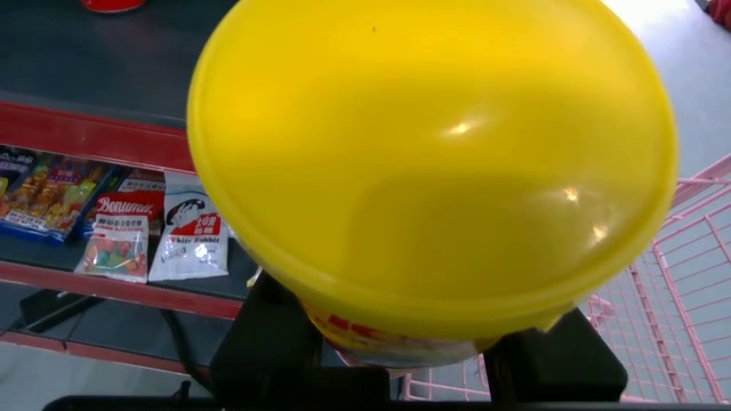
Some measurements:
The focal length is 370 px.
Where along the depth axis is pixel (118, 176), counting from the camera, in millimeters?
About 766 mm from the camera.
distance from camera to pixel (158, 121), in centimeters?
About 32.1 cm from the camera.
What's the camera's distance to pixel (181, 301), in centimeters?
68.5 cm or so.
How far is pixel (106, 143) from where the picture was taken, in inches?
Estimated at 12.9 in.
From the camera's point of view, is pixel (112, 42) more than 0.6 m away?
No.
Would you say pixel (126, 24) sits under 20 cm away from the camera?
No.
